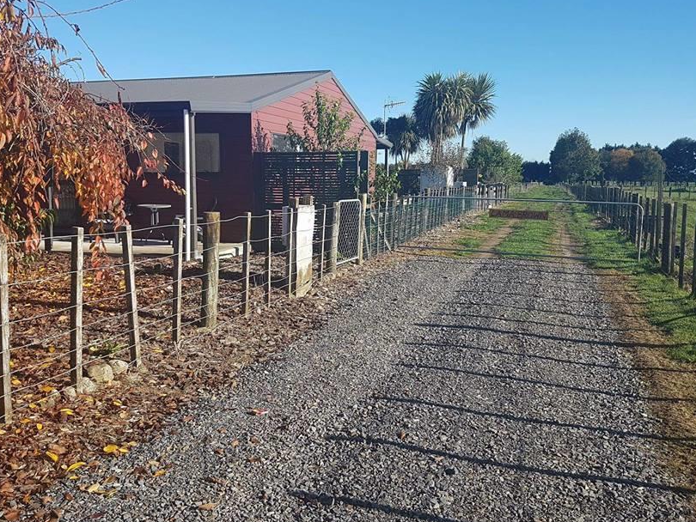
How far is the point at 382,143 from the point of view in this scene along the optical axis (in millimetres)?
24862

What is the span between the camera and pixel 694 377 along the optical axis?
259 inches

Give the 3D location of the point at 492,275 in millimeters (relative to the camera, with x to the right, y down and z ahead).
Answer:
(2849, 276, 12952)

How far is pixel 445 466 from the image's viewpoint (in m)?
4.44

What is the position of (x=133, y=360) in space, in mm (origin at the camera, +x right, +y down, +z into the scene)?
(-2003, 926, 6094)

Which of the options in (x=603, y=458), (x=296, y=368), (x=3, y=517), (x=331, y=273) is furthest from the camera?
(x=331, y=273)

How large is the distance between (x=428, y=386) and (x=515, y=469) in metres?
1.77

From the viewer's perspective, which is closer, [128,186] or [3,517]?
[3,517]

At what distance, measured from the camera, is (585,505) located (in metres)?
3.97

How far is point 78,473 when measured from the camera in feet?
13.6

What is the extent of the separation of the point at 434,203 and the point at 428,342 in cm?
1403

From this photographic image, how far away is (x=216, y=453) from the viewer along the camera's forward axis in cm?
455

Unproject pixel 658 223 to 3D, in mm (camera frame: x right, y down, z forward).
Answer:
(6993, -846, 14862)

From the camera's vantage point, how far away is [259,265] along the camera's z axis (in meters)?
12.1

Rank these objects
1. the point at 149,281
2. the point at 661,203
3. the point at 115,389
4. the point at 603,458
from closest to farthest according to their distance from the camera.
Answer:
1. the point at 603,458
2. the point at 115,389
3. the point at 149,281
4. the point at 661,203

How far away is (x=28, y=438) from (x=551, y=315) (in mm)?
7099

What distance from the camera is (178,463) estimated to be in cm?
437

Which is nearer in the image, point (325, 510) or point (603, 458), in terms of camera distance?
point (325, 510)

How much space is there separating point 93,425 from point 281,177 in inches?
442

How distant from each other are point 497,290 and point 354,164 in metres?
5.39

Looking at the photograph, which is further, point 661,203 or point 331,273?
point 661,203

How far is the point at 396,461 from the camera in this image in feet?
14.8

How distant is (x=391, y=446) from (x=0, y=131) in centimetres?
399
